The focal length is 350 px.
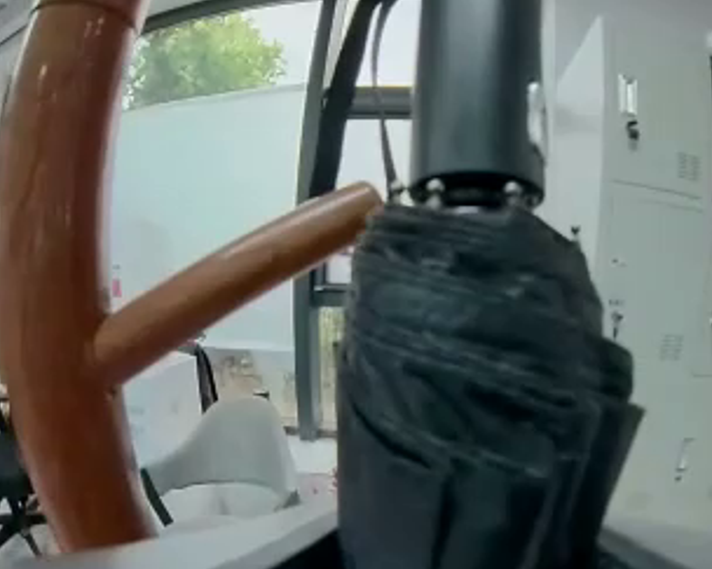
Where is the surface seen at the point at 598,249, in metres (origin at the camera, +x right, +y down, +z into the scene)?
(0.513, -0.091, 0.644)

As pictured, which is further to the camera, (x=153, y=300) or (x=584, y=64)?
(x=584, y=64)

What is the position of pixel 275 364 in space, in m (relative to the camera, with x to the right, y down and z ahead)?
(-0.409, 0.386, 1.778)

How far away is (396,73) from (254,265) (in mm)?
1697

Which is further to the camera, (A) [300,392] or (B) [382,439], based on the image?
(A) [300,392]

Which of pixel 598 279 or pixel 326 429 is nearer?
pixel 598 279

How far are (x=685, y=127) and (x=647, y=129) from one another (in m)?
0.111

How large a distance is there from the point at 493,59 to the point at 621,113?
0.857 m

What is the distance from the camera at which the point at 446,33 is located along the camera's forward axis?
0.219 feet

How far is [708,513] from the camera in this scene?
0.563 metres

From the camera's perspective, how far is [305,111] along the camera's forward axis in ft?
4.920

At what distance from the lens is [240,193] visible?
1669 mm

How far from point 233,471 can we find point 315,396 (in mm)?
625

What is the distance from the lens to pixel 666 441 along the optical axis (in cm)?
60.7

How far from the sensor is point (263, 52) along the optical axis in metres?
1.798

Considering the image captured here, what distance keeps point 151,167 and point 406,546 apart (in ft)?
7.033

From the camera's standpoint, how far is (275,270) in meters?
0.099

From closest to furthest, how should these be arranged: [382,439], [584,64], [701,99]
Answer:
[382,439], [701,99], [584,64]

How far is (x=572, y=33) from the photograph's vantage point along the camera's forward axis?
39.50 inches

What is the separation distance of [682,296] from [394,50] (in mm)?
1541

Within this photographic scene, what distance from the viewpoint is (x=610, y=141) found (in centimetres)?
62.7

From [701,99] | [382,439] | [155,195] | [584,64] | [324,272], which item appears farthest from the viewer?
[155,195]

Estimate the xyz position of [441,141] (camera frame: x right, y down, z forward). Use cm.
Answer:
(1.5, -2.8, 6.5)
